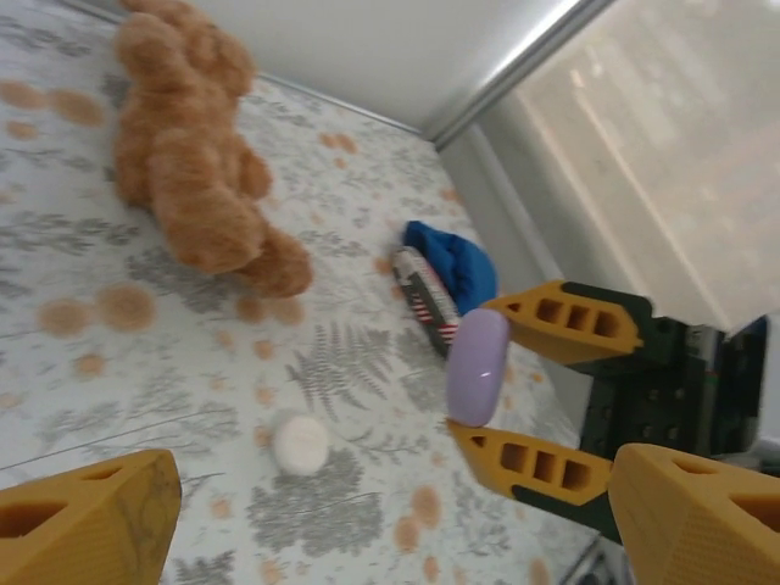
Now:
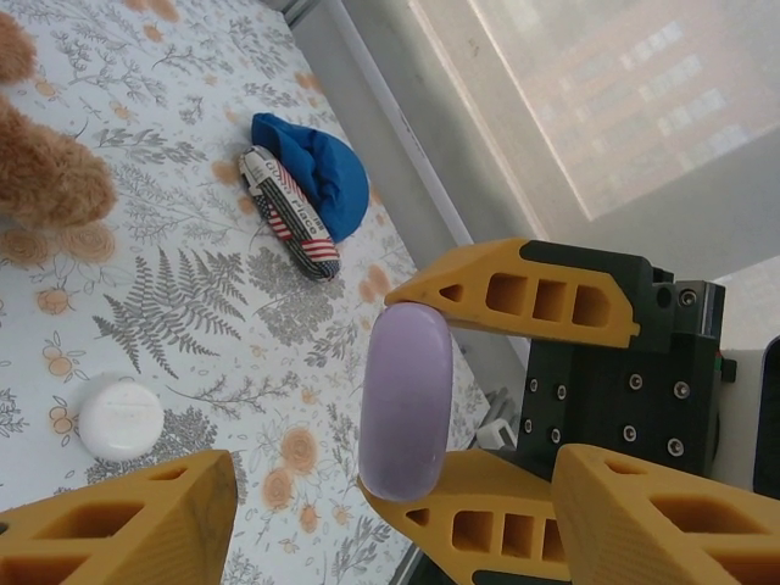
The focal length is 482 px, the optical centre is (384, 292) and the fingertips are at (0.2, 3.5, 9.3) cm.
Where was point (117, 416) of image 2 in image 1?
[298, 440]
